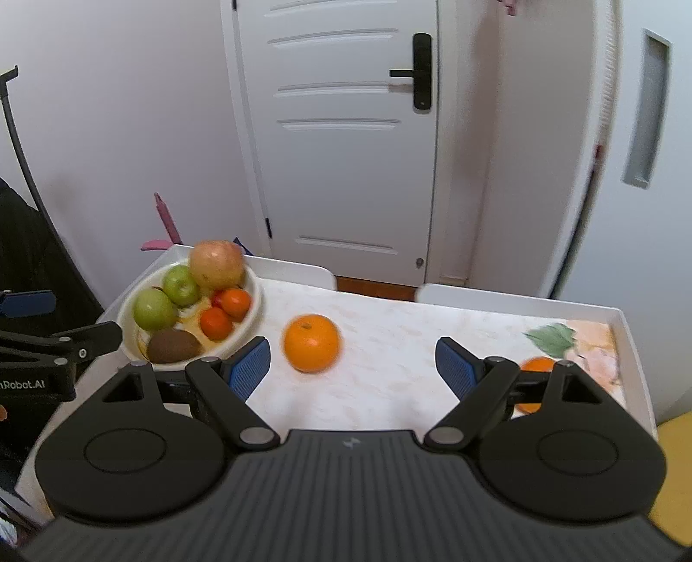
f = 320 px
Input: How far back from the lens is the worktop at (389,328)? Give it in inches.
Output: Approx. 14.4 in.
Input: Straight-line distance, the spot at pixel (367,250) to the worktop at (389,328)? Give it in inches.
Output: Approx. 43.9 in.
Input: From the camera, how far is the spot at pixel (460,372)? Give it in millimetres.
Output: Approx. 109 mm.
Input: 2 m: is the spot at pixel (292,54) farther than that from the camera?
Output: No.
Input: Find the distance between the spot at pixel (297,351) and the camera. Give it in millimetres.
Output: Approx. 304 mm.
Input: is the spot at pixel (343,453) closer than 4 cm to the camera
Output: No.
